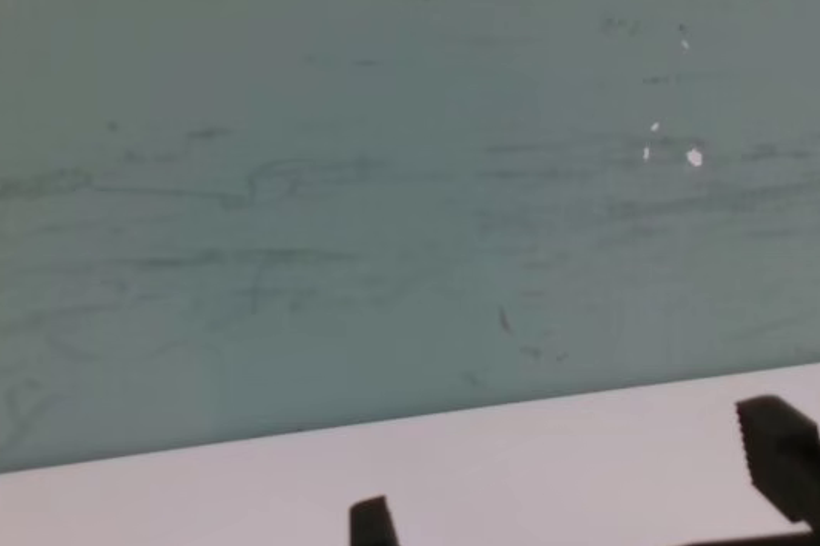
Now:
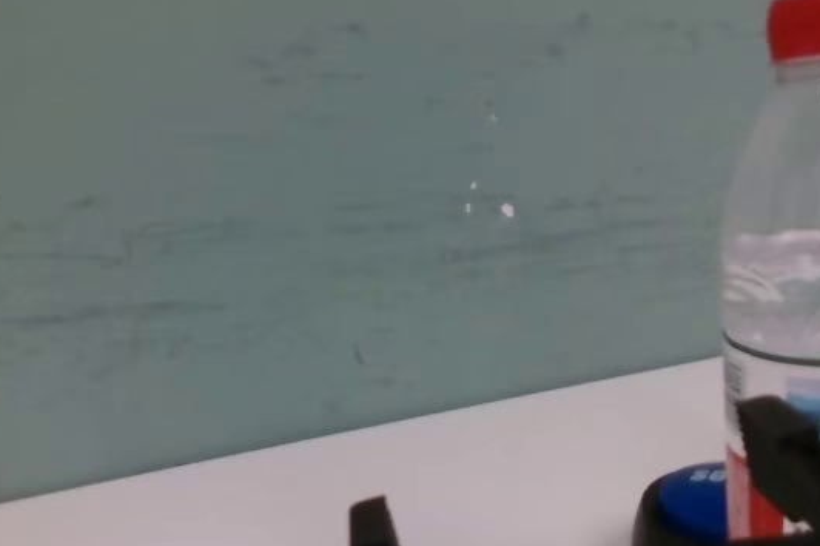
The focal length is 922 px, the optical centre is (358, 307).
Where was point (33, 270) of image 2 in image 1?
[149, 208]
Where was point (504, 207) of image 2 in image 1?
[691, 154]
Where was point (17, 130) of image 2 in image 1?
[136, 49]
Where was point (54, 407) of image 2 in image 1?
[167, 359]
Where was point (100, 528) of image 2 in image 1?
[208, 495]
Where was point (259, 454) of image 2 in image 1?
[386, 425]
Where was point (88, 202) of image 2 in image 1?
[210, 134]
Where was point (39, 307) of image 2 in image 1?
[154, 249]
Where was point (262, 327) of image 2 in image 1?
[396, 283]
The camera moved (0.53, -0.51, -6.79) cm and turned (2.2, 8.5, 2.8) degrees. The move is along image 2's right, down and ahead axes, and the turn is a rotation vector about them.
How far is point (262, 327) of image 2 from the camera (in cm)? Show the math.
Same point in image 1: (396, 283)
Lens distortion: small
Without the rotation = (396, 283) rotated by (-2.2, -8.5, -2.8) degrees = (259, 320)
Parallax in y = 320 - 327 = -7 px, too small to triangulate
Depth by eye ≈ 55.4 cm
